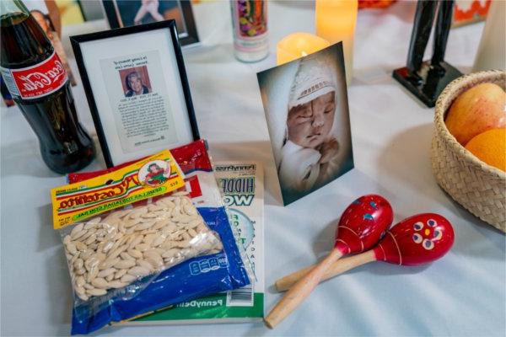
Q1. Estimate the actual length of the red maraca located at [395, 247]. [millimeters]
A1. 199 mm

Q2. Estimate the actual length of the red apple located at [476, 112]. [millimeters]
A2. 79 mm

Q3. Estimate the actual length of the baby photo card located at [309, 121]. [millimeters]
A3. 161 mm

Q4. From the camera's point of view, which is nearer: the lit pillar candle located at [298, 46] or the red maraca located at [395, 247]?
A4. the red maraca

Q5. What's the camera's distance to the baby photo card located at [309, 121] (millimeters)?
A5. 800 mm

